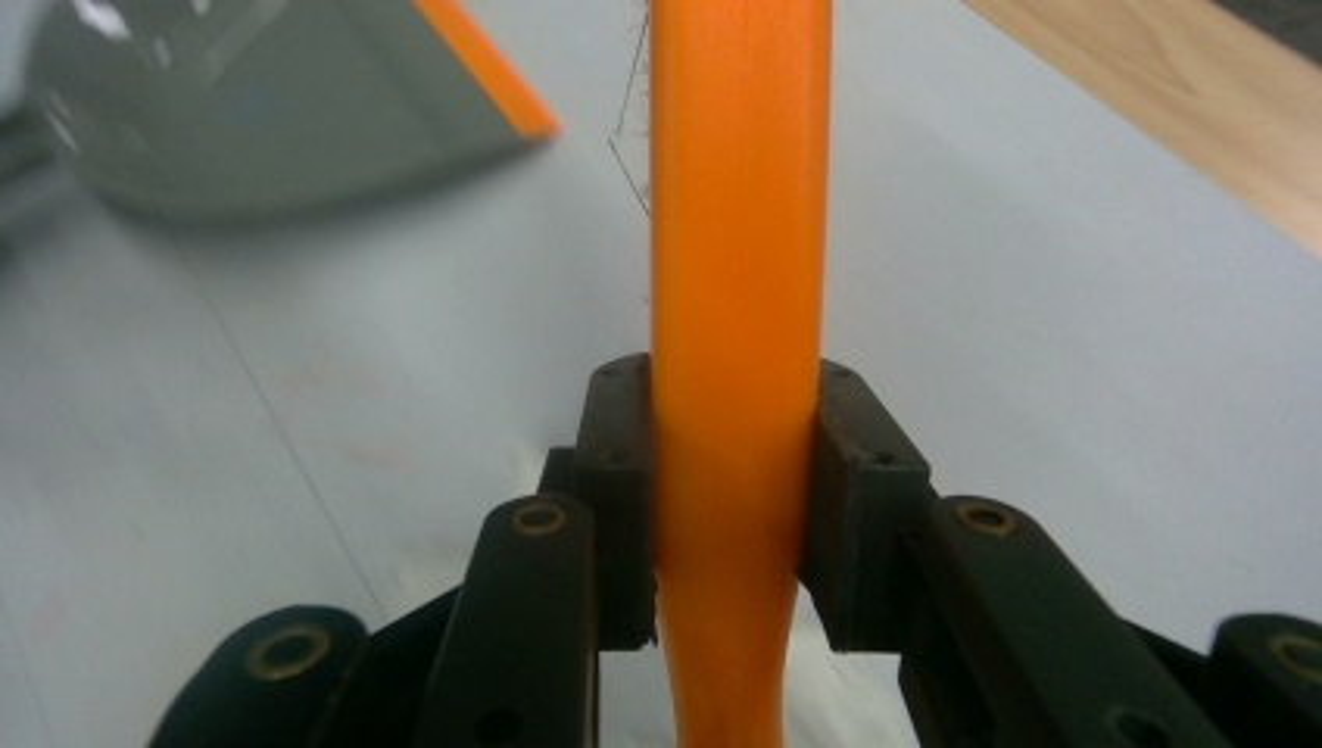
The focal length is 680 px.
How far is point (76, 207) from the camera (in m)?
0.252
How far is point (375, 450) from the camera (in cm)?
21.3
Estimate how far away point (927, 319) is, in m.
0.217
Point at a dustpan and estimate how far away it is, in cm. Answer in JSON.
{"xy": [266, 107], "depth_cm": 26.3}
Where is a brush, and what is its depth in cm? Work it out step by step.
Position in the image: (737, 282)
Edge pixels: (653, 374), (818, 374)
Size in pixels = 818 - 653 = 165 px
Physical size ≈ 2.1 cm
Distance = focal length · physical size / size in pixels = 680 · 2.1 / 165 = 8.7 cm
